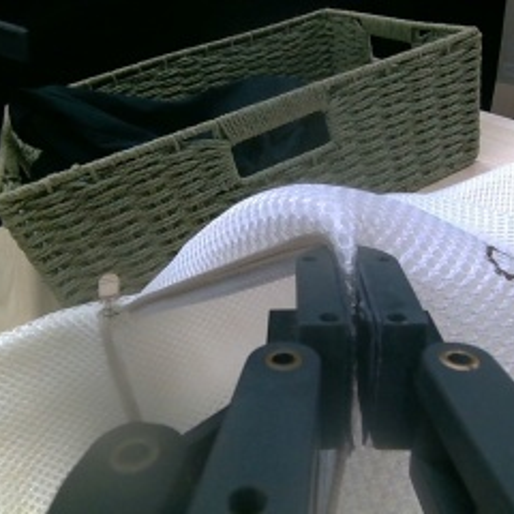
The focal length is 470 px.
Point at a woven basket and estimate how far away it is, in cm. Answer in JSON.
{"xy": [103, 219], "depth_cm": 31.1}
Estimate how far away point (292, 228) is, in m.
0.146
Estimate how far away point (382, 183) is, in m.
0.395
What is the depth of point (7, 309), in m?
0.393
